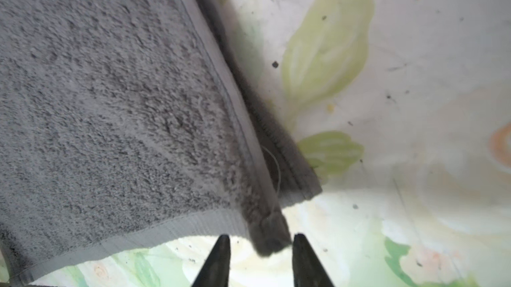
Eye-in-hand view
1. The towel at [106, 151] sits on which side of the fingers, left or right? Answer in a sentence.
In this image, the towel sits on the gripper's left.
2. Depth reading at the towel? Answer in a sentence.
The z-distance from the camera to the towel is 13.9 cm.
